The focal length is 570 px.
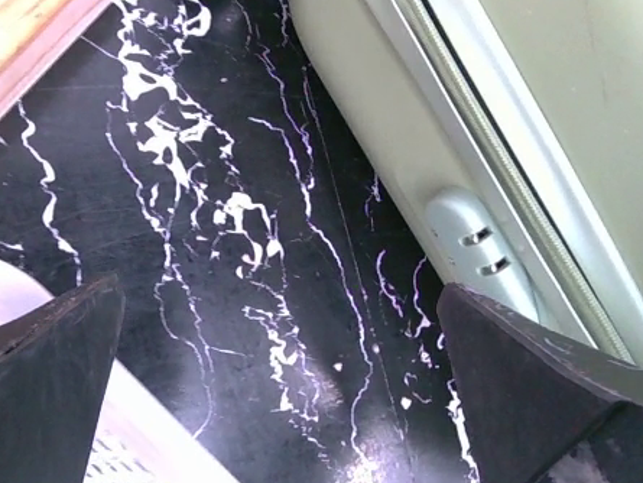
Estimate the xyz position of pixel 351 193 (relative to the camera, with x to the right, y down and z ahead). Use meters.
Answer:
(0.018, -0.029, 0.337)

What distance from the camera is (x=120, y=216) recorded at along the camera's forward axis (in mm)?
269

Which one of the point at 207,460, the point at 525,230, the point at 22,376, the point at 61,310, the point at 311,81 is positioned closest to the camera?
the point at 22,376

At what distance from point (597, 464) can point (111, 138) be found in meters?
0.25

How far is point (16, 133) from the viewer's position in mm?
252

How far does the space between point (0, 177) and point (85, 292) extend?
0.525 ft

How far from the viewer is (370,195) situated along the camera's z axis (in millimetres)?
343

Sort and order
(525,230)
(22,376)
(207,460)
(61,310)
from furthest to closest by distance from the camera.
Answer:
(525,230) → (207,460) → (61,310) → (22,376)

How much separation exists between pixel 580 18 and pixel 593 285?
111mm

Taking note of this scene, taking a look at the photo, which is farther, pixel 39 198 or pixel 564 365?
pixel 39 198

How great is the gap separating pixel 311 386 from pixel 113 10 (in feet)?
0.73

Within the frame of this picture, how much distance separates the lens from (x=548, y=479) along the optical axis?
0.304 ft

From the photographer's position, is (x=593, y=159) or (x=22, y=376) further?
(x=593, y=159)

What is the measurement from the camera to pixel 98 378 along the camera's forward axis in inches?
4.99

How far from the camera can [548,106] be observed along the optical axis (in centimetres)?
21.7

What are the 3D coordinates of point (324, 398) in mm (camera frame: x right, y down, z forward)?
(1, 83, 303)

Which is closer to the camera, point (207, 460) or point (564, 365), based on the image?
point (564, 365)

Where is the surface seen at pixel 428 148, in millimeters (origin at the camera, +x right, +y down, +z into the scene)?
(49, -43, 260)

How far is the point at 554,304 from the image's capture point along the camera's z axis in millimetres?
253

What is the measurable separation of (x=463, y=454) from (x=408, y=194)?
6.37 inches

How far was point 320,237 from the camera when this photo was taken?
0.32 m

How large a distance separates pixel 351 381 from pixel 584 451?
0.24 m

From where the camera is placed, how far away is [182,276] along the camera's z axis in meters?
0.28
